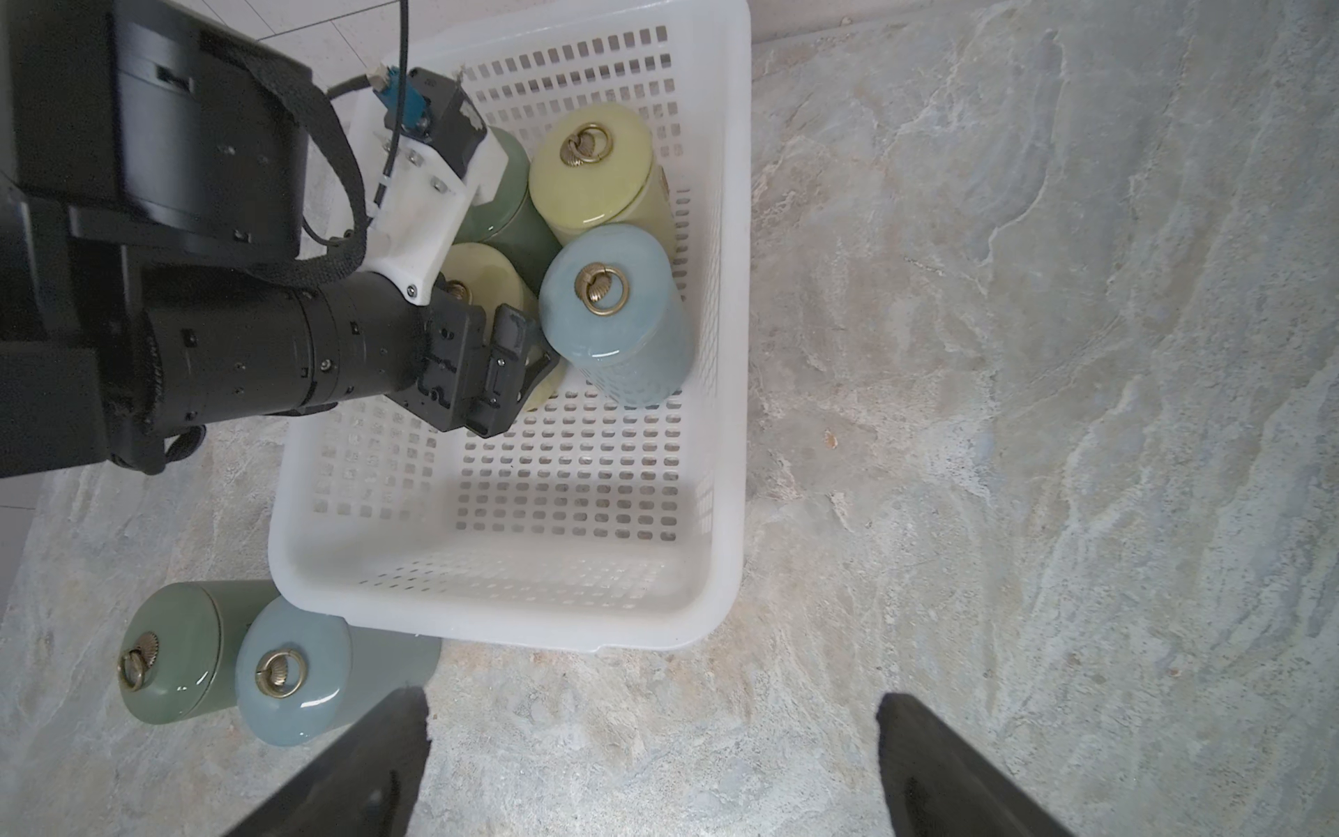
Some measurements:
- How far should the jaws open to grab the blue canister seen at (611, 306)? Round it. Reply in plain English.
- The blue canister seen at (611, 306) is approximately 8 cm in width.
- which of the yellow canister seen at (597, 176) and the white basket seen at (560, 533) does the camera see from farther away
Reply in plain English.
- Out of the yellow canister seen at (597, 176) and the white basket seen at (560, 533), the one further from the camera is the white basket.
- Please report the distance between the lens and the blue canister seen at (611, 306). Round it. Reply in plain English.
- The depth of the blue canister seen at (611, 306) is 25 cm.
